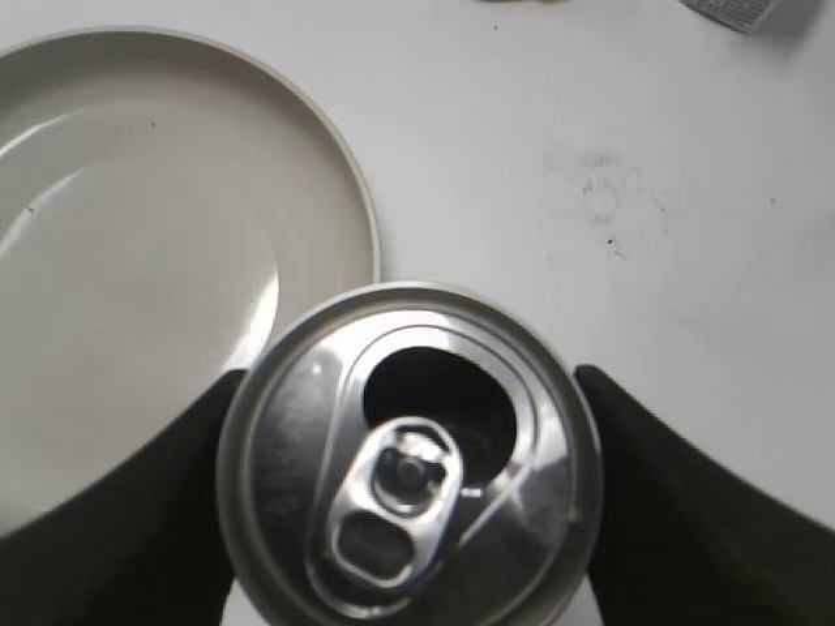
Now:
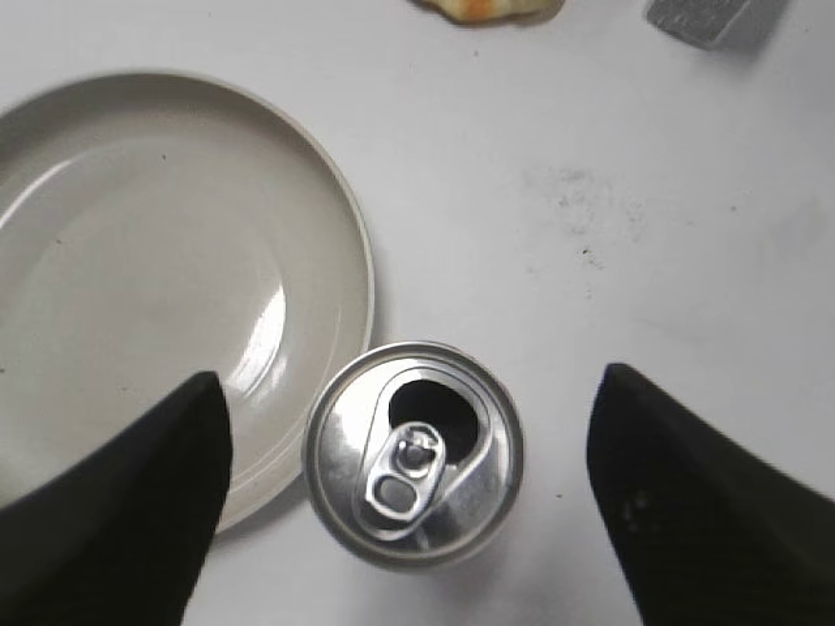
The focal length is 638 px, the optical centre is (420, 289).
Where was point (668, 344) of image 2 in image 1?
[698, 347]
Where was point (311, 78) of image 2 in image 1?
[318, 47]
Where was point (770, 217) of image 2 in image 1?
[809, 213]
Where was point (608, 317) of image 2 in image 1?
[633, 315]
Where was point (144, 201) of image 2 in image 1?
[131, 171]
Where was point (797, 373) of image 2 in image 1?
out of view
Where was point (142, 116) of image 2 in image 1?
[133, 79]
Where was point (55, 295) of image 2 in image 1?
[28, 269]
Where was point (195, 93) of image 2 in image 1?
[191, 55]
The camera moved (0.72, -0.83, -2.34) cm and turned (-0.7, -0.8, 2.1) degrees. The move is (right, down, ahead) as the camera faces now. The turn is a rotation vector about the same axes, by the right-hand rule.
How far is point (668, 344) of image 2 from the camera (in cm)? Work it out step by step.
In image 1: (698, 347)
Lens distortion: small
Corrected for the turn = (698, 347) rotated by (0.7, 0.8, -2.1) degrees = (710, 329)
Shift in x = 710 - 668 = 42 px
Pixels from centre = 710 - 420 = 290 px
Depth = (focal length · move right - pixels from centre · move ahead) / shift = (638 · 0.72 - 290 · (-2.34)) / 42 = (459.36 - (-678.6)) / 42 = 1137.96 / 42 = 27.1 cm
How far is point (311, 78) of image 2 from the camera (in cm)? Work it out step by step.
In image 1: (318, 47)
Lens distortion: small
Corrected for the turn = (318, 47) rotated by (0.7, 0.8, -2.1) degrees = (318, 42)
Shift in y = 42 - 78 = -36 px
Pixels from centre = 42 - 289 = -247 px
Depth = (focal length · move down - pixels from centre · move ahead) / shift = (638 · (-0.83) - (-247) · (-2.34)) / (-36) = (-529.54 - 577.98) / (-36) = -1107.52 / (-36) = 30.8 cm
